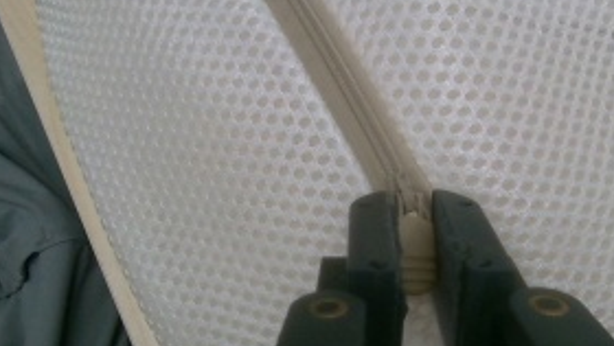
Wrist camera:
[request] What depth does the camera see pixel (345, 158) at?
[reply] From the viewpoint of this photo, pixel (345, 158) is 4.2in away.
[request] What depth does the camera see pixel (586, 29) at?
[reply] From the viewpoint of this photo, pixel (586, 29) is 5.0in away.
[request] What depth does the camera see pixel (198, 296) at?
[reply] From the viewpoint of this photo, pixel (198, 296) is 4.6in away.
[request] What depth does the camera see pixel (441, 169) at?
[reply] From the viewpoint of this photo, pixel (441, 169) is 4.4in away.
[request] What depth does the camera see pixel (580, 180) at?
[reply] From the viewpoint of this photo, pixel (580, 180) is 4.7in away.
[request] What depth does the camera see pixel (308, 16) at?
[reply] From the viewpoint of this photo, pixel (308, 16) is 5.0in away.
